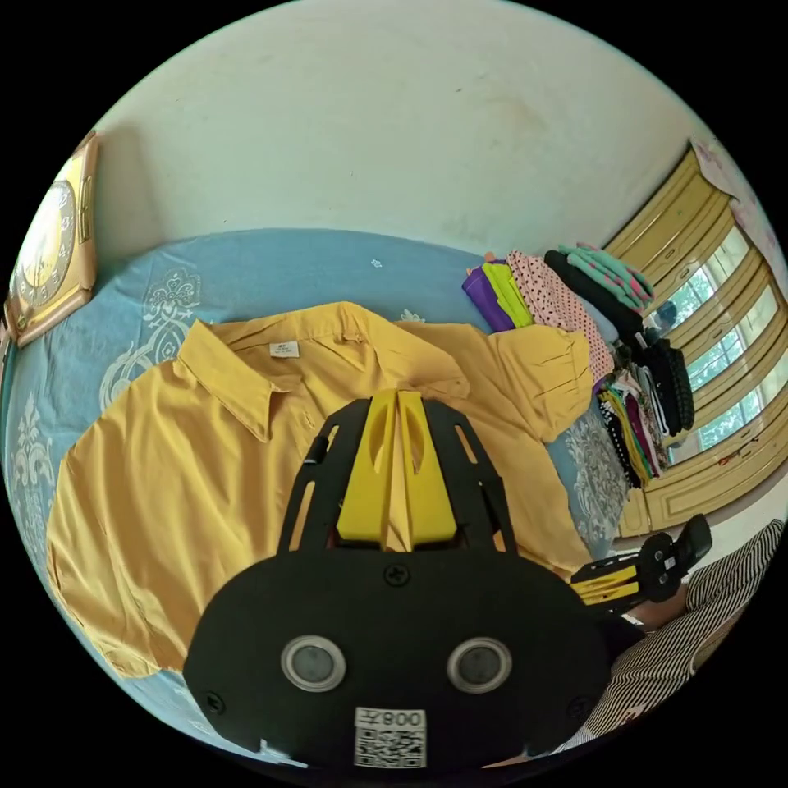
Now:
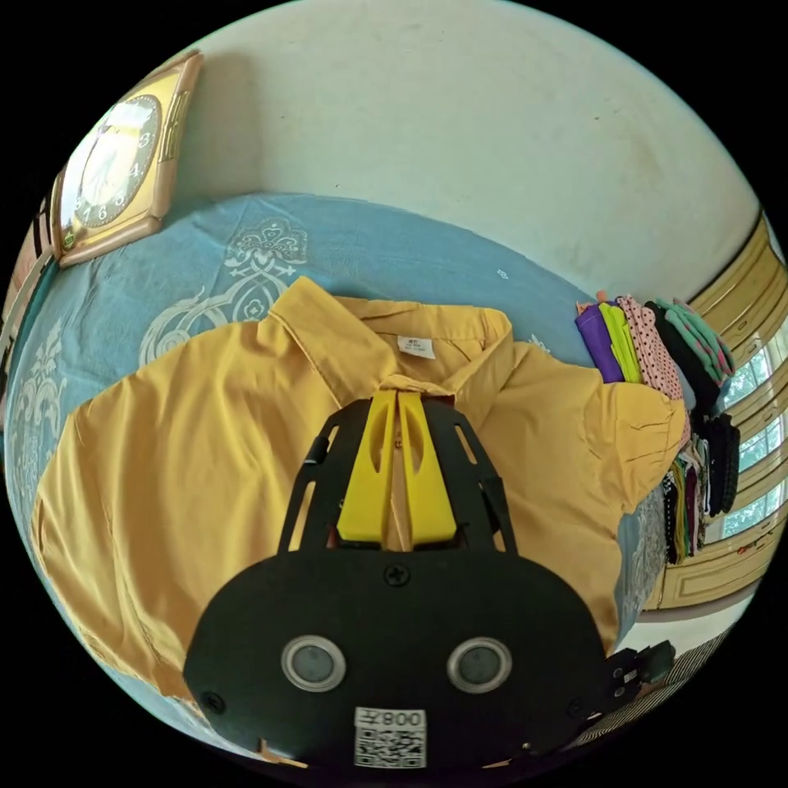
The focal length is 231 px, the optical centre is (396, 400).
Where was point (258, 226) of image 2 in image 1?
[164, 279]
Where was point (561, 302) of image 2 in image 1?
[448, 272]
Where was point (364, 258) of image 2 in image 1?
[245, 286]
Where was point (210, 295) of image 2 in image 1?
[138, 347]
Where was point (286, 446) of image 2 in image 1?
[200, 440]
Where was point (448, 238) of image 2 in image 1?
[323, 244]
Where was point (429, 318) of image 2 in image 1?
[295, 323]
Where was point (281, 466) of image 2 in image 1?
[199, 453]
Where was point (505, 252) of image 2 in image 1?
[384, 240]
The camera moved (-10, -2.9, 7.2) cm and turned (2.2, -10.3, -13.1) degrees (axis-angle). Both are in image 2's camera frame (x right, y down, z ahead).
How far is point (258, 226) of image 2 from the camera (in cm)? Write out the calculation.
Same point in image 1: (164, 279)
Lens distortion: too large to triangulate
Depth ≈ 24.9 cm
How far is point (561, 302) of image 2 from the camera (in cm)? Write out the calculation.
Same point in image 1: (448, 272)
Lens distortion: too large to triangulate
Depth ≈ 45.1 cm
